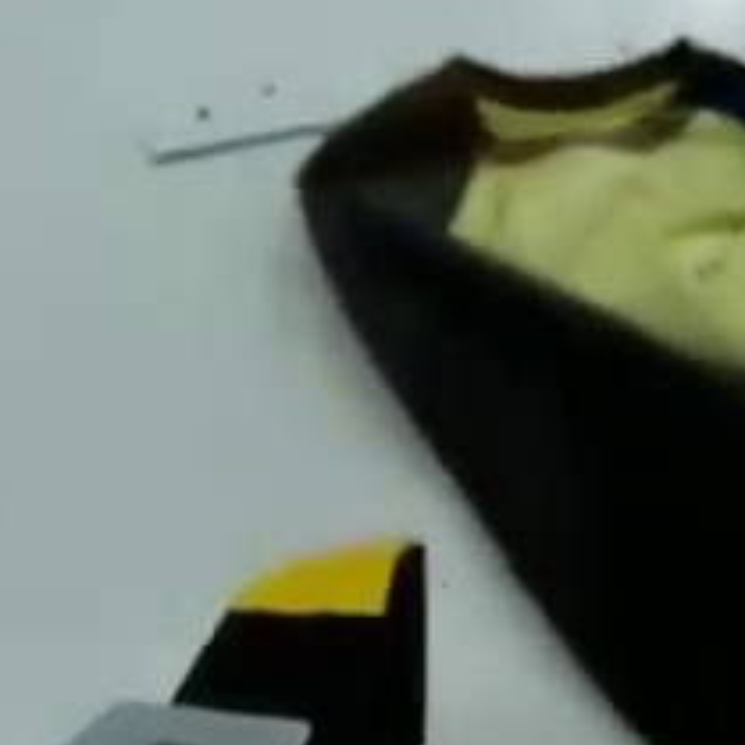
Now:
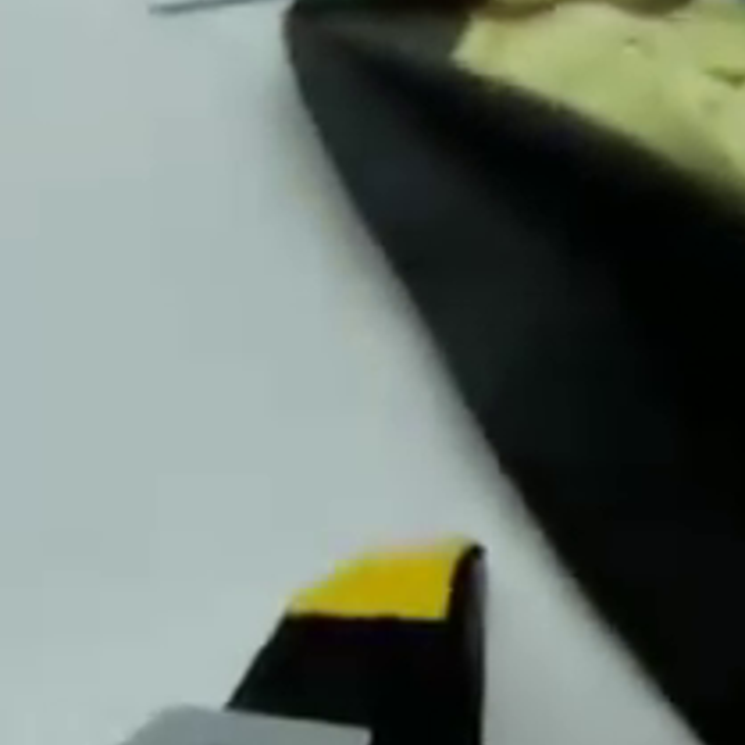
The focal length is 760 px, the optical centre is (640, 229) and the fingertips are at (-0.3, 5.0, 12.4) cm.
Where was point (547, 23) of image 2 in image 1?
[547, 171]
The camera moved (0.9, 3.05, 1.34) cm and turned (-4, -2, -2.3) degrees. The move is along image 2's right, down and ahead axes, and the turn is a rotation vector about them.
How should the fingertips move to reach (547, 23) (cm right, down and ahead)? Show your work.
Match in image 1: (547, 171)
Lens distortion: too large to triangulate
Estimated depth ~ 27.6 cm
Right of the camera ~ -3.5 cm
Down from the camera ~ -7.7 cm
Offset = (right, down, depth) - fingertips = (-3.5, -7.7, 27.6) - (-0.3, 5.0, 12.4) = (-3.2, -12.7, 15.2) cm
Would the fingertips close on that exact spot? no
